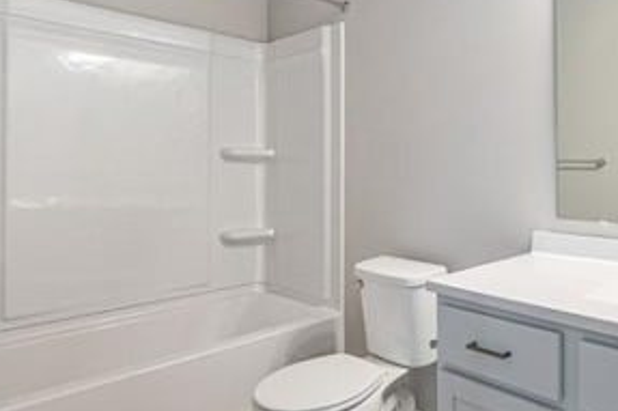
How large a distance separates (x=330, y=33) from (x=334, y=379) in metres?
1.61

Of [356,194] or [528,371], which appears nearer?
[528,371]

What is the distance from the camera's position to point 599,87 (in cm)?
139

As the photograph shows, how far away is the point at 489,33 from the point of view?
5.67 ft

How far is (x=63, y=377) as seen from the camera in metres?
2.52

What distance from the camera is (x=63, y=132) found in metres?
2.54

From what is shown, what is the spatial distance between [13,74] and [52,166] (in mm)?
393

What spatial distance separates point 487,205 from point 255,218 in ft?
5.11

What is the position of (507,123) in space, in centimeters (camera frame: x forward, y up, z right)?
(168, 30, 72)

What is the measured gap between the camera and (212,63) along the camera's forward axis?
286cm

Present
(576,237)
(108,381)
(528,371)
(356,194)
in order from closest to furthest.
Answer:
(528,371)
(576,237)
(108,381)
(356,194)

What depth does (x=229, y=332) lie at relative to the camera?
9.56 ft

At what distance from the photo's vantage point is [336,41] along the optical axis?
247cm

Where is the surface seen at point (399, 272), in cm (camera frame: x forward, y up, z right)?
(192, -25, 37)

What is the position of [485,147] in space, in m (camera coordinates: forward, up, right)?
(1.77, 0.22, 0.67)

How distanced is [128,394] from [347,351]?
0.92m

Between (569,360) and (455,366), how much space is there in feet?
1.08

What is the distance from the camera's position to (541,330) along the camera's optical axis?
1.03 metres

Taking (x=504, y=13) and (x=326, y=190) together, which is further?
(x=326, y=190)

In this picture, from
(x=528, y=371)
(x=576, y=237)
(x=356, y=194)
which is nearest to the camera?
(x=528, y=371)

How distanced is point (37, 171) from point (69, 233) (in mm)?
291

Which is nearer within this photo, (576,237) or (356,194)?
(576,237)

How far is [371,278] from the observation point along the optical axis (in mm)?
2009
